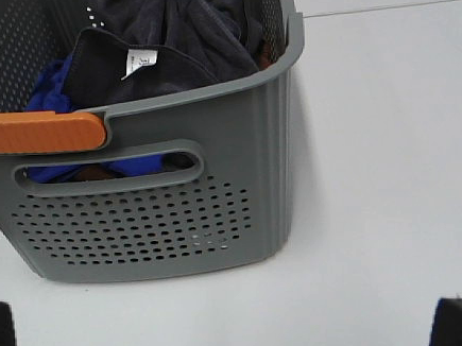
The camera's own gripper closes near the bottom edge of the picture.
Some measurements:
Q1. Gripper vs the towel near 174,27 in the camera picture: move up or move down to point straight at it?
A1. Up

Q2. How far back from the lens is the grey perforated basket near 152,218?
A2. 37.2 cm

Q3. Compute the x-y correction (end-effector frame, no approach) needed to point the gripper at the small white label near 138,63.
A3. 6.7 cm to the left; 2.2 cm up

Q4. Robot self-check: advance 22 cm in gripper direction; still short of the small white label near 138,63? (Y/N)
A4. Y

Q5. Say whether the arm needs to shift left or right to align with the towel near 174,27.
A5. Left

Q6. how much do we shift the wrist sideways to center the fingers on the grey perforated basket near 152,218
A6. 4.7 cm to the left

